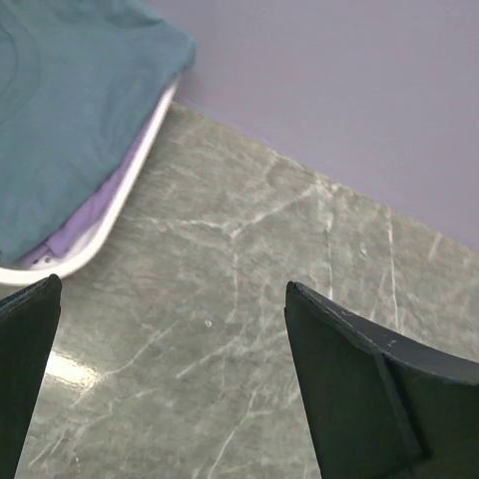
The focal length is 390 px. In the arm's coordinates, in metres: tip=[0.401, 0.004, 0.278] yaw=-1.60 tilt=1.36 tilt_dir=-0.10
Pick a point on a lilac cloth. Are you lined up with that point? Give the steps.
Lilac cloth: at (85, 217)
Where the gripper would land if lowered vertically: (98, 376)
Offset right in the picture: about -0.034 m
Offset up in the picture: about 0.149 m
Picture right, in the arm's axes = (cos(yaw), sin(yaw)) = (cos(-1.60), sin(-1.60)) = (-0.029, -1.000)
Picture up, in the arm's axes = (-sin(yaw), cos(yaw)) = (1.000, -0.029)
Move = offset right * picture right + offset up * picture up = -0.034 * (-0.029, -1.000) + 0.149 * (1.000, -0.029) = (0.150, 0.030) m
New position = tip + move = (0.401, 0.004) + (0.150, 0.030) = (0.551, 0.034) m
Length of the move = sqrt(0.150^2 + 0.030^2) = 0.153 m
Lined up (within 0.02 m)? 0.153 >= 0.02, so no
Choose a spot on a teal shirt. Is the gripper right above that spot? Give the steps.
Teal shirt: at (5, 147)
Where the gripper would land if lowered vertically: (98, 376)
Offset right in the picture: about -0.121 m
Offset up in the picture: about 0.203 m
Picture right, in the arm's axes = (cos(yaw), sin(yaw)) = (cos(-1.60), sin(-1.60)) = (-0.029, -1.000)
Picture up, in the arm's axes = (-sin(yaw), cos(yaw)) = (1.000, -0.029)
Move = offset right * picture right + offset up * picture up = -0.121 * (-0.029, -1.000) + 0.203 * (1.000, -0.029) = (0.207, 0.115) m
New position = tip + move = (0.401, 0.004) + (0.207, 0.115) = (0.608, 0.119) m
Length of the move = sqrt(0.207^2 + 0.115^2) = 0.237 m
Lined up (within 0.02 m)? 0.237 >= 0.02, so no
